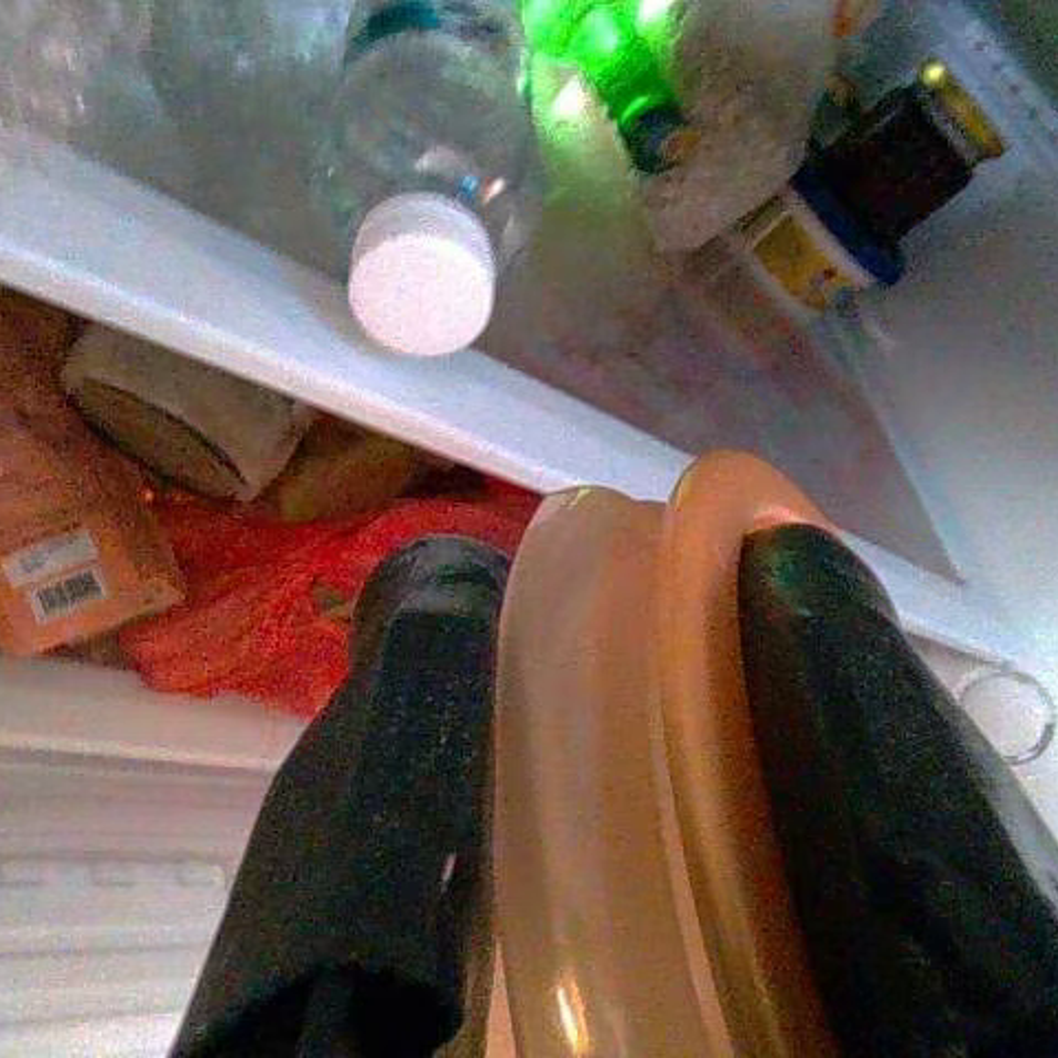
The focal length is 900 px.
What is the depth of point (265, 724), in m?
0.377
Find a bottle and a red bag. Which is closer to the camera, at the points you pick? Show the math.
Bottle: at (426, 142), depth ≈ 19.5 cm
Red bag: at (261, 622), depth ≈ 34.8 cm
Depths: 19.5 < 34.8
Closer to the camera: bottle
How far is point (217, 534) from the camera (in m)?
0.348
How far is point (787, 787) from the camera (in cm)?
6.7
